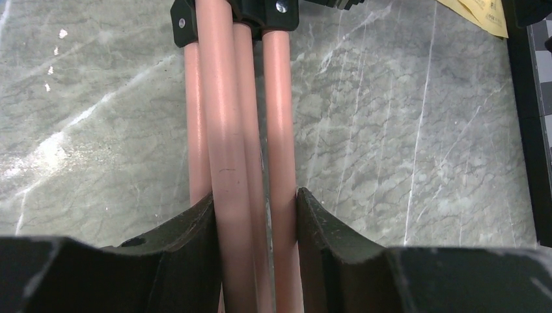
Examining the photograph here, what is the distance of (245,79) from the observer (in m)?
0.121

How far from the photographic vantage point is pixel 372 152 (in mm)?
229

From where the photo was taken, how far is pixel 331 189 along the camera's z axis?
21.0 cm

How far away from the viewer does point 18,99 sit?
0.136 m

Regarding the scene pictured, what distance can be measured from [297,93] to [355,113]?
0.054 meters

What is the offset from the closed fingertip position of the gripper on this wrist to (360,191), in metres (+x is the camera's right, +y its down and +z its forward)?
(0.074, 0.009, 0.072)

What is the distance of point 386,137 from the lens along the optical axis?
0.774 ft

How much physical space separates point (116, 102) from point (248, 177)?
0.301ft

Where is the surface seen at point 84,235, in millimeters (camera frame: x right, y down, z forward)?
(-99, 40, 144)

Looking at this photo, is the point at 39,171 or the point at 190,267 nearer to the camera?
the point at 190,267

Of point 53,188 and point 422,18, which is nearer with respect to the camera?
point 53,188

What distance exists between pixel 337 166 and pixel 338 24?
112 mm

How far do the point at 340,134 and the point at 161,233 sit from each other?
16.2 centimetres

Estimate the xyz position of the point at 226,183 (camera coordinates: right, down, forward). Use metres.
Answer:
(-0.018, 0.009, 0.102)

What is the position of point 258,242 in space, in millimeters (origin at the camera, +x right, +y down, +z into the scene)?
(-7, 36, 121)

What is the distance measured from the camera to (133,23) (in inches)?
6.24

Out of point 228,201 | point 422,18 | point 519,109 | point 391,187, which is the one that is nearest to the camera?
point 228,201

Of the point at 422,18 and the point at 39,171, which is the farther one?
the point at 422,18

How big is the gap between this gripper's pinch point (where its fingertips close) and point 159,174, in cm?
6.2

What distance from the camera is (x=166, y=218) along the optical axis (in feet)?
0.529

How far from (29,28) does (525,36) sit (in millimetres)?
433

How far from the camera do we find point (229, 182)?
10.2cm

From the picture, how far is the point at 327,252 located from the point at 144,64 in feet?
0.489

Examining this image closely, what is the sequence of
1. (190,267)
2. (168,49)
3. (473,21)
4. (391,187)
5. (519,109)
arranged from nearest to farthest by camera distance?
(190,267), (168,49), (391,187), (473,21), (519,109)

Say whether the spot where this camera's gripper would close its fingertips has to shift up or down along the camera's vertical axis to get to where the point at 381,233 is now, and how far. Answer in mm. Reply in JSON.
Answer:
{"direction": "down", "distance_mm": 44}

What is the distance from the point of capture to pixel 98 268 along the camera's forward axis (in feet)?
0.140

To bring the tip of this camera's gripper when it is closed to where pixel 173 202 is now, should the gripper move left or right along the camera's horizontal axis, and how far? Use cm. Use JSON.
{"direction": "left", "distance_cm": 5.3}
